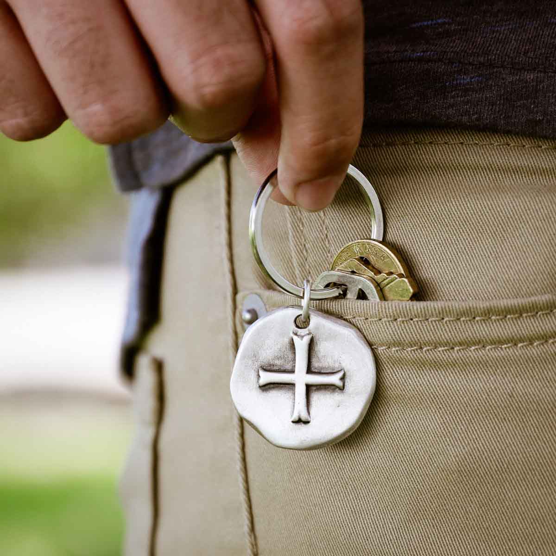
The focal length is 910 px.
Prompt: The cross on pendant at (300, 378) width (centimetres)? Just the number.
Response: 2.0

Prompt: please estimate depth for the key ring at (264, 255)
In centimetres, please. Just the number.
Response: 22.7

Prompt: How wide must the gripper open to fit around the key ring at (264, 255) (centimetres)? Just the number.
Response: 3.3

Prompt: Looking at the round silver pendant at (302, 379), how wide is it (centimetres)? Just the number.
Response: 3.3

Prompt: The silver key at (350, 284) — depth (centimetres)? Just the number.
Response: 21.8

